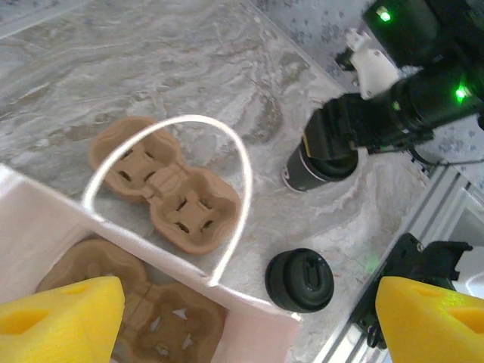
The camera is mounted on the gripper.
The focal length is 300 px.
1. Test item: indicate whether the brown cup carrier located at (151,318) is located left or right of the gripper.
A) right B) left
B)
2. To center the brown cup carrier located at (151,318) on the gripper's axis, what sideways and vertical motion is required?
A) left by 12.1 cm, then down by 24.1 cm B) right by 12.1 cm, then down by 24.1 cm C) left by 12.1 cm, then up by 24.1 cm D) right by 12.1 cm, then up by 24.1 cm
A)
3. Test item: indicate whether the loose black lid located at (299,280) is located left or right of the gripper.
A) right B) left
A)
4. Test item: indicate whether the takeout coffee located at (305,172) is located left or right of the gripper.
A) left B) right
B)
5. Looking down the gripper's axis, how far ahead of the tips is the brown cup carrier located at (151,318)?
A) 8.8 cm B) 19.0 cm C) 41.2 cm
B)
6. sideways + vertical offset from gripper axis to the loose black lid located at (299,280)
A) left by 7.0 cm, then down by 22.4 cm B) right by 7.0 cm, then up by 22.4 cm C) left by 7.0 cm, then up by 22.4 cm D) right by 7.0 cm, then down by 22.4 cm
D)
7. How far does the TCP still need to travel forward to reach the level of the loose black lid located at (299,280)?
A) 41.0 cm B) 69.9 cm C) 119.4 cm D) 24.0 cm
D)
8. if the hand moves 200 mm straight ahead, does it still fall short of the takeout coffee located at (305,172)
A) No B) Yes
B)
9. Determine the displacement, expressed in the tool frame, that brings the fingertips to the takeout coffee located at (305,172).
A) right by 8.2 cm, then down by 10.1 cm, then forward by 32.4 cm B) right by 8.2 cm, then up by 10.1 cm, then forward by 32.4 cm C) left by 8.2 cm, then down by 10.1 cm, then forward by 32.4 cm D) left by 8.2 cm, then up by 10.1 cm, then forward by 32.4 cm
A)
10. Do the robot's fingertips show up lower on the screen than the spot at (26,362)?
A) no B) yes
A)
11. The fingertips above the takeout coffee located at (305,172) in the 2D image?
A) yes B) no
B)
